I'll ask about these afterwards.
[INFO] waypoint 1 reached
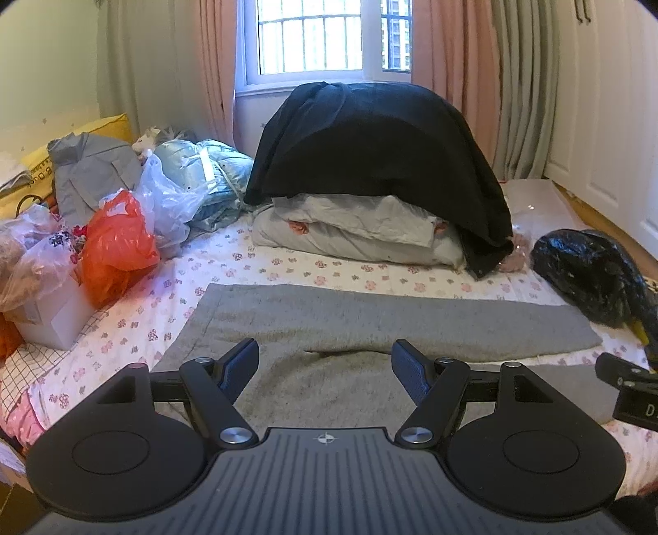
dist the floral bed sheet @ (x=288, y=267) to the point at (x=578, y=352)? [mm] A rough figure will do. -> 702 millimeters or so.
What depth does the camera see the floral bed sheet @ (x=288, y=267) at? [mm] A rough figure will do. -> Approximately 748 millimeters.
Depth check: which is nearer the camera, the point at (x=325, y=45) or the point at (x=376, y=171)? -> The point at (x=376, y=171) is closer to the camera.
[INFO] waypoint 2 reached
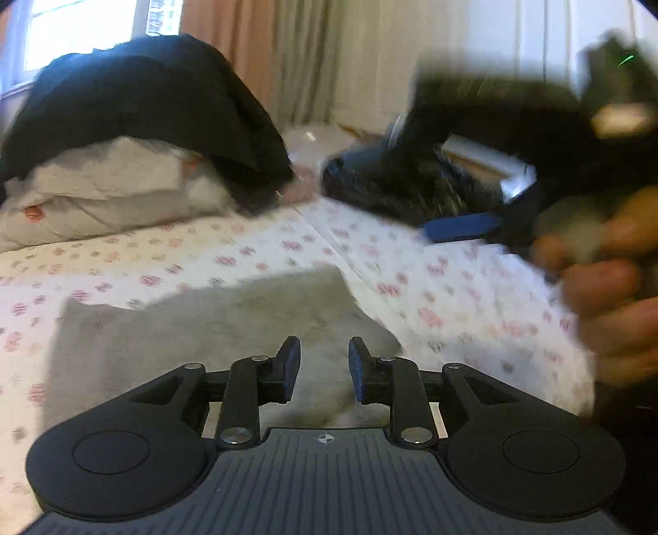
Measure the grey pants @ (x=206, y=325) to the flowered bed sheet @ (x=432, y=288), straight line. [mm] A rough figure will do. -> It comes to 312 millimeters.
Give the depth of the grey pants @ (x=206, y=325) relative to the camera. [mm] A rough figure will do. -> About 267 millimeters.
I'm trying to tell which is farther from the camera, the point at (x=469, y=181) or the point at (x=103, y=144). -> The point at (x=469, y=181), by depth.
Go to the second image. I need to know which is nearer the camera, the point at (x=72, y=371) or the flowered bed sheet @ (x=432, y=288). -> The point at (x=72, y=371) is closer to the camera.
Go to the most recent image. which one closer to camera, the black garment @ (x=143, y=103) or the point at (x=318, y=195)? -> The black garment @ (x=143, y=103) sits closer.
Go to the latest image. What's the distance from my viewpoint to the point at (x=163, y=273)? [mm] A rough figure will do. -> Roughly 406 millimeters from the viewpoint.
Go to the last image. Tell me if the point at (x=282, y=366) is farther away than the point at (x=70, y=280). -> nope
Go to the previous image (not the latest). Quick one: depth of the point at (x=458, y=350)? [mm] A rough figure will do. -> Somewhere near 500 millimeters.
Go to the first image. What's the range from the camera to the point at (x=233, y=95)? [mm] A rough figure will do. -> The point at (x=233, y=95) sits about 1153 millimeters away.
